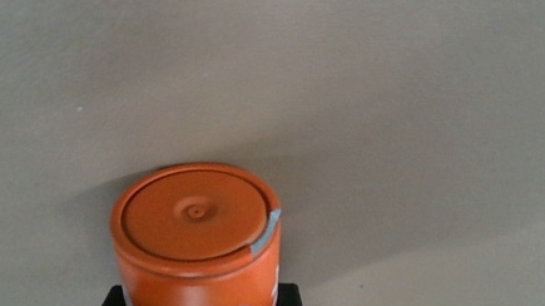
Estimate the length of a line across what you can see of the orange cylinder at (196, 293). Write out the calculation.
True span ≈ 4.0 cm
Edge pixels: (124, 293), (276, 293)
Span in the image = 276 − 124 = 152 px
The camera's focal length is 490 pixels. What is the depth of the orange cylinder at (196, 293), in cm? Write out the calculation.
Depth = focal length × true span ÷ span in the image = 490 × 4.0 ÷ 152 = 12.9 cm
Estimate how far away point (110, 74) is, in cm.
13.1
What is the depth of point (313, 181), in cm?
15.5
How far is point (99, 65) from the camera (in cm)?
12.9
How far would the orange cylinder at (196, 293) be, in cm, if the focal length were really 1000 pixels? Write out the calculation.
Depth = focal length × true span ÷ span in the image = 1000 × 4.0 ÷ 152 = 26.3 cm
